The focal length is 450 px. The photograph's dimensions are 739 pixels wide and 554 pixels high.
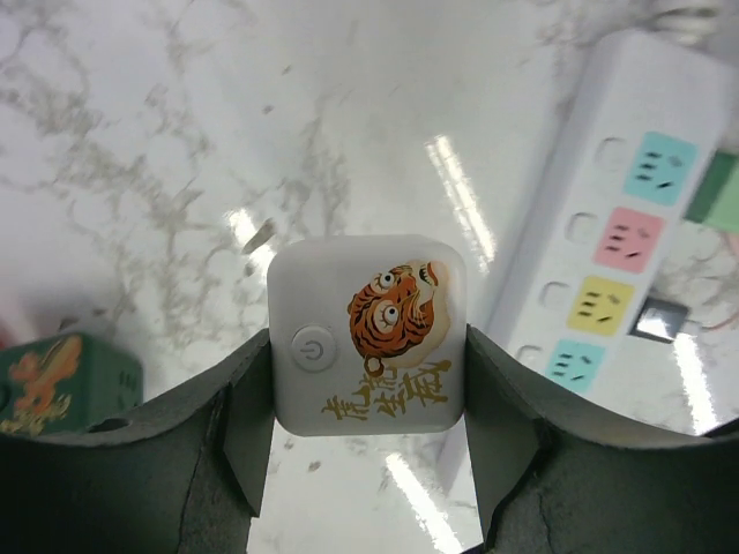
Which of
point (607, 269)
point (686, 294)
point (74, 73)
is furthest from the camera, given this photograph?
point (686, 294)

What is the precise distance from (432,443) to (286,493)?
11.1cm

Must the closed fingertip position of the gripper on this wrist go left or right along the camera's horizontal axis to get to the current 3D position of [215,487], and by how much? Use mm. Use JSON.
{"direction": "left", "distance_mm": 27}

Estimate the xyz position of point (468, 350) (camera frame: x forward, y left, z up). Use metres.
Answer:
(0.126, -0.026, -0.020)

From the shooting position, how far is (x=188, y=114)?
24.0 cm

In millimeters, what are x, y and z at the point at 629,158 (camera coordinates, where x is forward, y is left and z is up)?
(244, -138, 66)

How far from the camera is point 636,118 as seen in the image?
0.238 meters

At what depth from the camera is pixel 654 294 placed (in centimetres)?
30.9

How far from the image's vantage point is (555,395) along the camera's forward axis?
0.292 feet

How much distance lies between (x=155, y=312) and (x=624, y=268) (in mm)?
281

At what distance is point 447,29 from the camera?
0.242 m

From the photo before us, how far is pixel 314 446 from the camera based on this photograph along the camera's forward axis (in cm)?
31.6

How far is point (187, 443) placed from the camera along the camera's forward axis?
7.0 cm

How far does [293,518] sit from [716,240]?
35.6cm

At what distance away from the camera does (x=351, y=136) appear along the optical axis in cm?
25.3

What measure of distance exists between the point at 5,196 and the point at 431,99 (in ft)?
0.782

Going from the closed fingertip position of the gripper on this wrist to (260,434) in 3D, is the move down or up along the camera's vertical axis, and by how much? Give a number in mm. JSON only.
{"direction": "down", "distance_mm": 20}

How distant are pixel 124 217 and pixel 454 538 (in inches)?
13.16

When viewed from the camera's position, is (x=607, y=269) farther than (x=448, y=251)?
Yes

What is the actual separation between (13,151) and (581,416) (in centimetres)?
29.1

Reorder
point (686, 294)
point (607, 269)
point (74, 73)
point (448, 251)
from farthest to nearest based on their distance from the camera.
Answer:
point (686, 294) → point (607, 269) → point (74, 73) → point (448, 251)

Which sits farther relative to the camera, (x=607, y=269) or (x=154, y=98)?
(x=607, y=269)

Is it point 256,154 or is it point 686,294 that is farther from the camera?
point 686,294

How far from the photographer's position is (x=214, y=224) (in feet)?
0.852

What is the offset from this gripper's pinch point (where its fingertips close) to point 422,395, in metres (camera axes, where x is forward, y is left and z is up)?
(-0.023, -0.015, -0.014)

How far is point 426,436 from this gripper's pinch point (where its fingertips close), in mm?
203

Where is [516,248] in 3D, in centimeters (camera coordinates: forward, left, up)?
(28.6, -8.9, 1.9)
